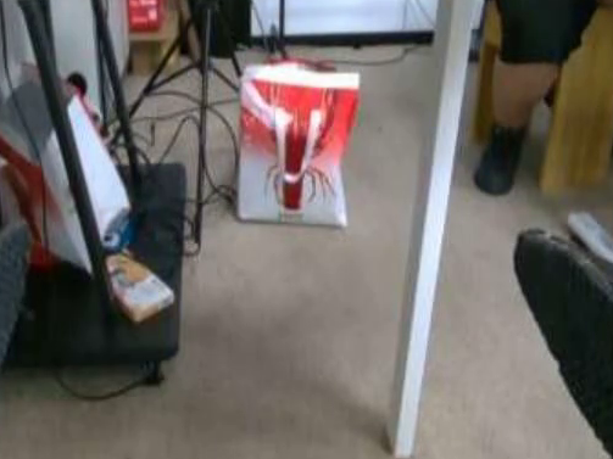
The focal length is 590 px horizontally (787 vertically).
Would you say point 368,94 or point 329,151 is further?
point 368,94

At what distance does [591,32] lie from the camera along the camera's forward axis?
1708mm

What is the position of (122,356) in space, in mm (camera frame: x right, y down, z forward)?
(-333, 172, 1039)

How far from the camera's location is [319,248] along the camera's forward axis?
1486 mm

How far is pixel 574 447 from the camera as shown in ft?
3.42

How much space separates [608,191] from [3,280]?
1976mm

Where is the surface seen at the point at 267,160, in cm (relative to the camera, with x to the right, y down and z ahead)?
(-10.3, -13.3, 151.0)

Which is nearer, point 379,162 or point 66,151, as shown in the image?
point 66,151

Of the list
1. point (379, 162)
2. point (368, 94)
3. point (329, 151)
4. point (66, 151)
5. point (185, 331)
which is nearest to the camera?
point (66, 151)

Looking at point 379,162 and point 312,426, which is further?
point 379,162

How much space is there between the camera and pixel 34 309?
42.69 inches

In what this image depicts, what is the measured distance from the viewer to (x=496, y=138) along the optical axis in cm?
181.0

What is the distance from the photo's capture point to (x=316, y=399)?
1.09m

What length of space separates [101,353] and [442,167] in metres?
0.63

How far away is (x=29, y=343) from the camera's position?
102.1 centimetres

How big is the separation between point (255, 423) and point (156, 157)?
94.0 cm

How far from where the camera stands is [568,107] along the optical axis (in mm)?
1770

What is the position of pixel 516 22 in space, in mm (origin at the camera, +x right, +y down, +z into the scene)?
(525, -397, 1583)

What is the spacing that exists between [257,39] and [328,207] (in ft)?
4.73

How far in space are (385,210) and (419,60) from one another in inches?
50.15

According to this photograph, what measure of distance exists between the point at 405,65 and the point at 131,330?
194.4 cm

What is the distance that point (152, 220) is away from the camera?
136.0 cm

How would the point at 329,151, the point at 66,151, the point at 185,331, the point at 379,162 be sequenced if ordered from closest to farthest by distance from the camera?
the point at 66,151, the point at 185,331, the point at 329,151, the point at 379,162
